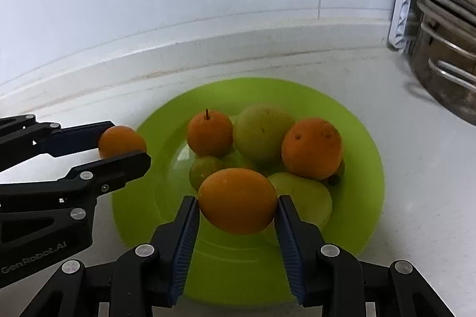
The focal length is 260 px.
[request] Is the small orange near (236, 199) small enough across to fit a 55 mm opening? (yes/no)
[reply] Yes
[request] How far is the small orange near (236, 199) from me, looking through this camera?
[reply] The range from the camera to the small orange near (236, 199) is 106 mm.
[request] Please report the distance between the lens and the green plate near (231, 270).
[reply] The distance between the lens and the green plate near (231, 270) is 144 mm.
